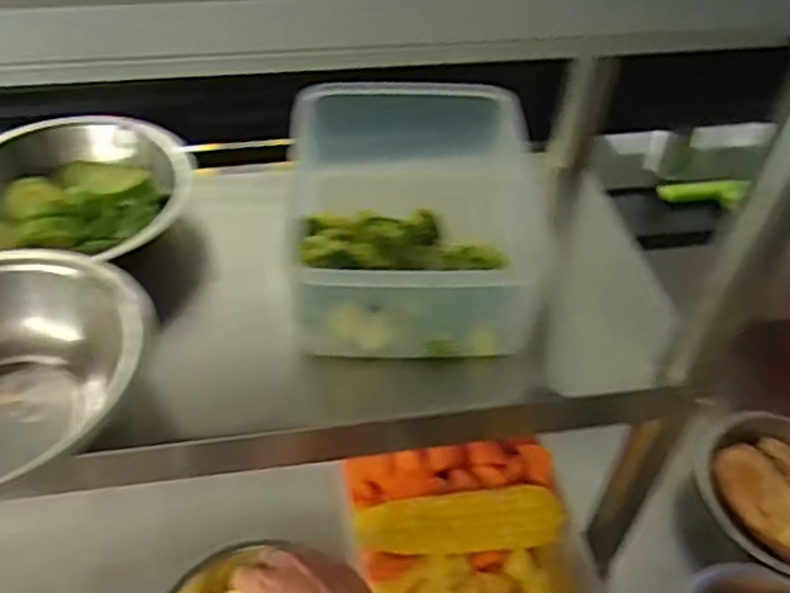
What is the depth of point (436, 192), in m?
0.488
